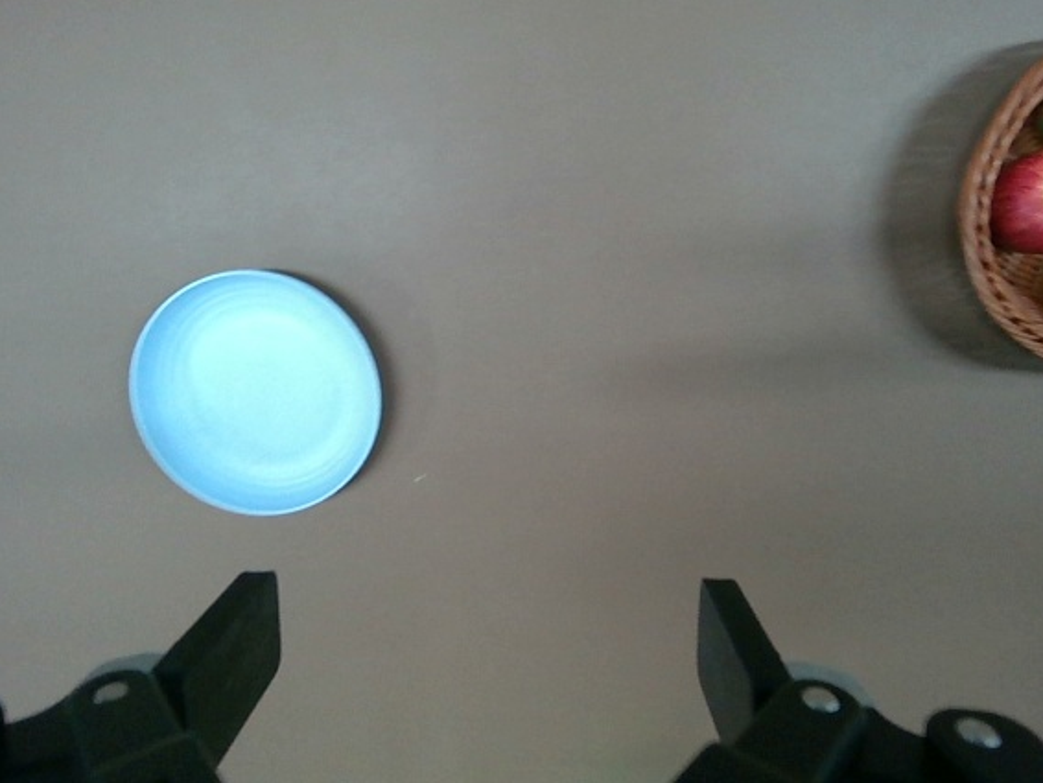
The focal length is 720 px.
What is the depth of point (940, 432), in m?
0.580
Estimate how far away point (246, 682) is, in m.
0.134
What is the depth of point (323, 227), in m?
0.561
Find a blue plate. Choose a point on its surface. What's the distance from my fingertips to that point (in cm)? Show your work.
Where the fingertips would meet: at (489, 618), depth ≈ 16.4 cm
Blue plate: at (253, 382), depth ≈ 58.1 cm
Ahead = object depth - fingertip depth = 58.1 - 16.4 = 41.7 cm
Right of the fingertips ≈ -21.9 cm
Down from the fingertips ≈ -3.5 cm
Distance = √(ahead² + right² + down²) = √(41.7² + (-21.9)² + (-3.5)²) = 47.2 cm
